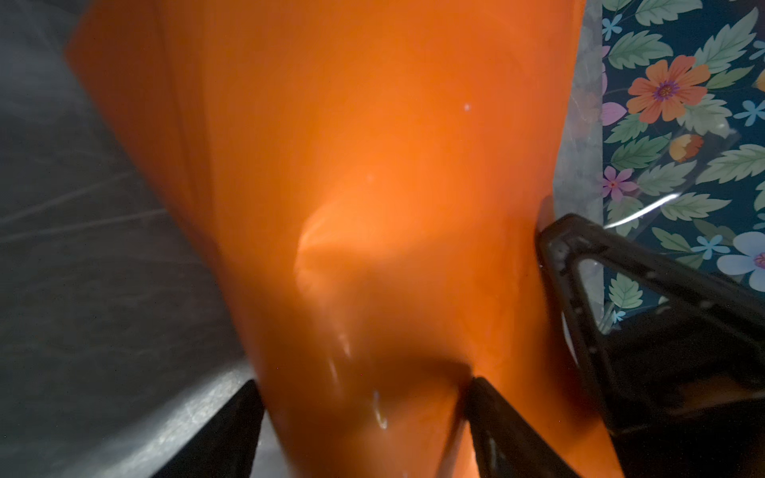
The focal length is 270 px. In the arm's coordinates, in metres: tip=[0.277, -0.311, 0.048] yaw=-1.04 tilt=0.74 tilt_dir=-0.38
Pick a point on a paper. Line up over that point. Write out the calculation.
Paper: at (373, 144)
Spot straight below the gripper: (365, 396)
Error right in the image ≈ -0.020 m (measured in the arm's xy plane; from this camera angle, the point appears right of the landing spot)
Error up in the image ≈ 0.071 m
Image right, in the arm's axes = (cos(yaw), sin(yaw)) = (cos(-1.04), sin(-1.04)) = (0.506, -0.862)
Image up, in the arm's axes = (-sin(yaw), cos(yaw)) = (0.862, 0.506)
Move = error right × image right + error up × image up = -0.020 × (0.506, -0.862) + 0.071 × (0.862, 0.506) = (0.051, 0.053) m
Target = tip + move = (0.277, -0.311) + (0.051, 0.053) = (0.328, -0.258) m
Length of the move = √(0.051² + 0.053²) = 0.074 m
Already lined up (within 0.02 m)? 0.074 ≥ 0.02, so no
